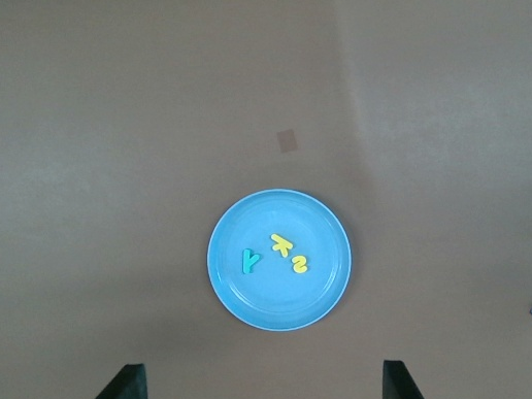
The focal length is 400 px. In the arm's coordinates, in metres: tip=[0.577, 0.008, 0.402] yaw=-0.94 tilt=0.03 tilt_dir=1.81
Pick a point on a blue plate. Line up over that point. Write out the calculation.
Blue plate: pixel (278, 258)
Where the gripper would land: (293, 241)
Gap right in the image ≈ -0.022 m
Gap up in the image ≈ -0.023 m
Image right, in the arm's axes = (cos(yaw), sin(yaw)) = (cos(-0.94), sin(-0.94)) = (0.590, -0.808)
Image up, in the arm's axes = (-sin(yaw), cos(yaw)) = (0.808, 0.590)
Move = gap right × image right + gap up × image up = -0.022 × (0.590, -0.808) + (-0.023) × (0.808, 0.590) = (-0.032, 0.004) m
Goal = tip + move = (0.577, 0.008) + (-0.032, 0.004) = (0.545, 0.012) m
Length of the move = √((-0.032)² + 0.004²) = 0.032 m
Lined up already (within 0.02 m)? 0.032 ≥ 0.02, so no
